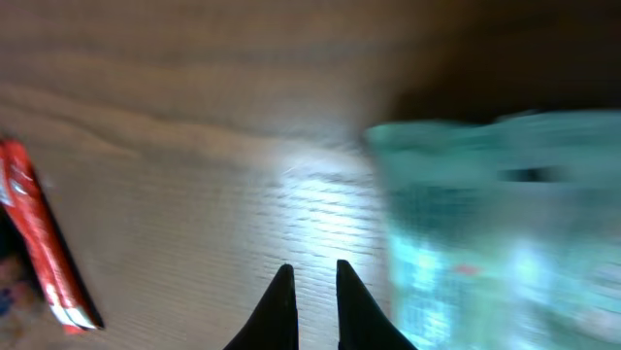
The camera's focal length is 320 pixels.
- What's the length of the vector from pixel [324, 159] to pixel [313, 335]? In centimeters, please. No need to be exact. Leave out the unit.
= 10
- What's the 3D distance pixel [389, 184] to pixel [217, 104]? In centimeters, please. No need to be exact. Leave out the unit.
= 7
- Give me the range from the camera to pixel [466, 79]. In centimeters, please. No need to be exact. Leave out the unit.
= 10
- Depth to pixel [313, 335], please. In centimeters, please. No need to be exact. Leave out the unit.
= 16
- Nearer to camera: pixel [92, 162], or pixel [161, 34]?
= pixel [161, 34]
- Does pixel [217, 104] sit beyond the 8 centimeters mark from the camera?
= Yep.
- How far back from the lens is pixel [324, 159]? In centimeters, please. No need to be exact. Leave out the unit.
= 12
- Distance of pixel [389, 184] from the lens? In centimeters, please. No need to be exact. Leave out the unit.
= 12
